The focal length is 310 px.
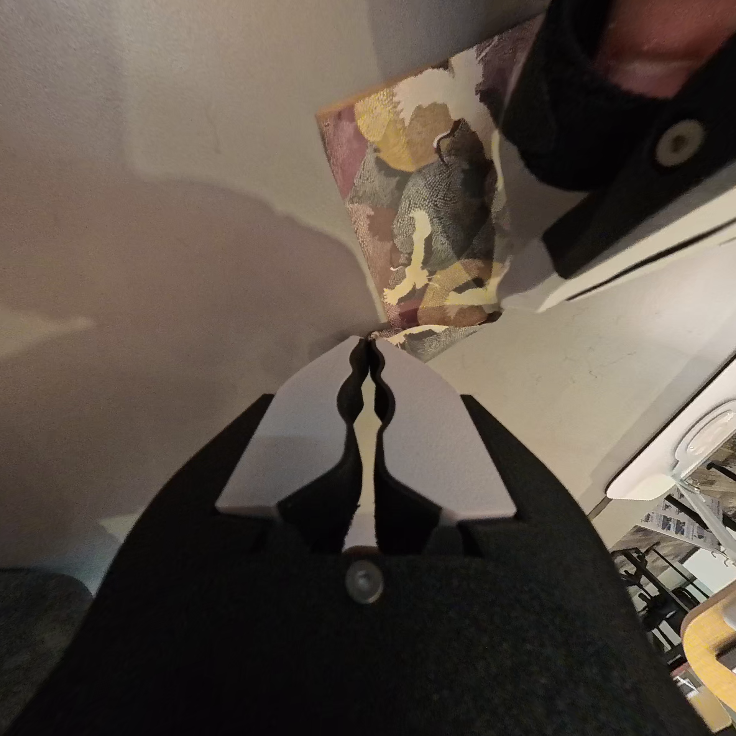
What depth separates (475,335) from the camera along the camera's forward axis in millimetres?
166

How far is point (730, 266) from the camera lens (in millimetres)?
211

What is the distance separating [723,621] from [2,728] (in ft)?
1.47

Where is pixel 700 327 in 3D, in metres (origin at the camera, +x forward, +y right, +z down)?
(0.239, 0.257, -0.031)

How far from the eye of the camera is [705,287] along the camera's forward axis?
21.3 cm

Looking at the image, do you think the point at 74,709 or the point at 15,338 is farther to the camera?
the point at 15,338

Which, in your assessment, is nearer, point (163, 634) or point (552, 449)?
point (163, 634)

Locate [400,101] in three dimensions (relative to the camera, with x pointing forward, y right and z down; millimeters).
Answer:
(102, 11, -88)

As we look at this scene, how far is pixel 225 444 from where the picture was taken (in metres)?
0.08

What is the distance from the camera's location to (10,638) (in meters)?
0.12

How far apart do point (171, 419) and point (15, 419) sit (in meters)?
0.05

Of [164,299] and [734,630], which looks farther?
[734,630]

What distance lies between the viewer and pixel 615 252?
70mm

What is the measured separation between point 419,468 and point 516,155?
0.323 feet

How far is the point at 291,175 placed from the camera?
4.02 inches

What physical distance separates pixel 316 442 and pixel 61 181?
0.10 m

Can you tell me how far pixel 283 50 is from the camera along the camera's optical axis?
87mm

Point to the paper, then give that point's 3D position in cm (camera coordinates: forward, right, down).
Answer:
(430, 199), at (12.1, 2.4, -6.6)
